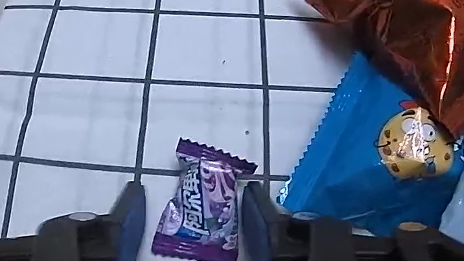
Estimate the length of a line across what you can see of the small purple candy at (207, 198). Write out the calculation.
Physical size ≈ 3.9 cm
Opposite edges: (192, 260), (220, 150)
Size in the image = sqrt((220 - 192)^2 + (260 - 150)^2) = 114 px
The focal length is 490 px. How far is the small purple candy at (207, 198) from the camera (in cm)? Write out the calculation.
Depth = focal length * physical size / size in the image = 490 * 3.9 / 114 = 16.8 cm
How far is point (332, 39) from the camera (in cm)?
21.1
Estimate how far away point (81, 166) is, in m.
0.178
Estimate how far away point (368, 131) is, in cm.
15.2
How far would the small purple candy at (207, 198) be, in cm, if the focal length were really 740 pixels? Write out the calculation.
Depth = focal length * physical size / size in the image = 740 * 3.9 / 114 = 25.3 cm
